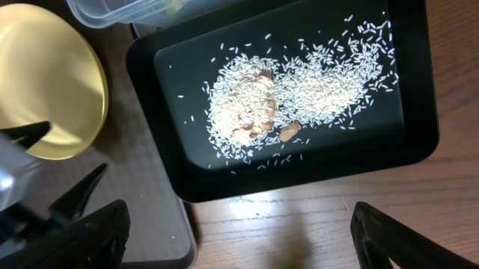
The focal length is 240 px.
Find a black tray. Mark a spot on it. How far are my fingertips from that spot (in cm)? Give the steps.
Where the fingertips would meet: at (236, 222), depth ~ 9.5 cm
Black tray: at (394, 140), depth ~ 25.9 cm
Ahead = object depth - fingertip depth = 25.9 - 9.5 = 16.4 cm
Right of the fingertips ~ 17.0 cm
Down from the fingertips ~ -2.7 cm
Total distance = sqrt(ahead**2 + right**2 + down**2) = sqrt(16.4**2 + 17.0**2 + (-2.7)**2) = 23.8 cm
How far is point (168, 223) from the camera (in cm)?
34.0
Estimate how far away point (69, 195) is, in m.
0.233
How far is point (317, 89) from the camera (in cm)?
25.6
